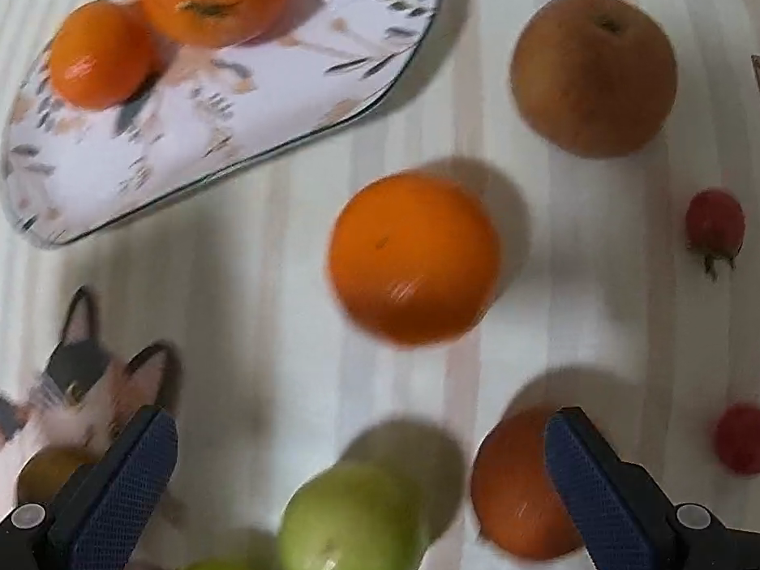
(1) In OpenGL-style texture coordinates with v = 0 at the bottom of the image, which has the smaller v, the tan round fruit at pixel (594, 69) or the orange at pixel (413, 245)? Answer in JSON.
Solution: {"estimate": "the orange"}
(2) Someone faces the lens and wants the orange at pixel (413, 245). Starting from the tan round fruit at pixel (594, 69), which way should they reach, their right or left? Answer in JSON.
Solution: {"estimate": "right"}
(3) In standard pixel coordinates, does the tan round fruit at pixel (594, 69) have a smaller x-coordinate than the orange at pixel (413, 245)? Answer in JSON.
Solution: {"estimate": "no"}
